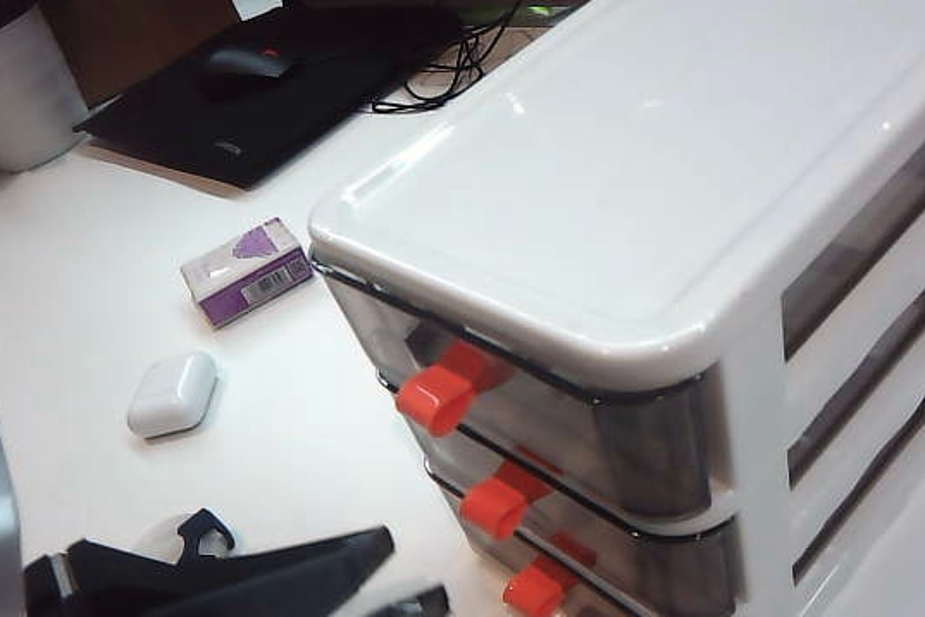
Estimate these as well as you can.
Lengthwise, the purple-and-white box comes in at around 7.3 cm.
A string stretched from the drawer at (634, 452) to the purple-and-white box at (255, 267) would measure 38.3 cm.
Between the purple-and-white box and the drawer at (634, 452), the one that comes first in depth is the drawer.
